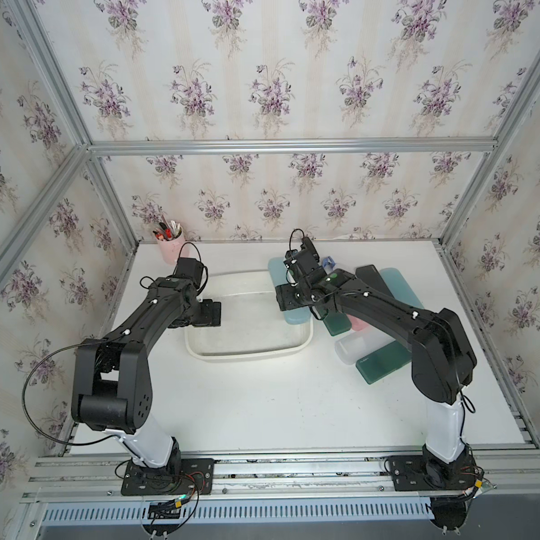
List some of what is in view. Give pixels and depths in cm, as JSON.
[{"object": "aluminium front rail frame", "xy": [345, 486], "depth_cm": 73.9}, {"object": "pens in cup", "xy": [163, 232], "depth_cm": 109.6}, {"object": "dark green pencil case front", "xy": [374, 366], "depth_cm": 90.9}]
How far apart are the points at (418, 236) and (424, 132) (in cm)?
42.3
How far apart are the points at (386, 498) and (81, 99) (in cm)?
123.0
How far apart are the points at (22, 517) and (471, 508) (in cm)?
96.6
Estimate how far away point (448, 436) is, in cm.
59.4
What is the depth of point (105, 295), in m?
1.089
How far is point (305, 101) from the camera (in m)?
0.906
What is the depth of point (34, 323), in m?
0.778
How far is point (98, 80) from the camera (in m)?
0.837
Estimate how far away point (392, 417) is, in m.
0.845
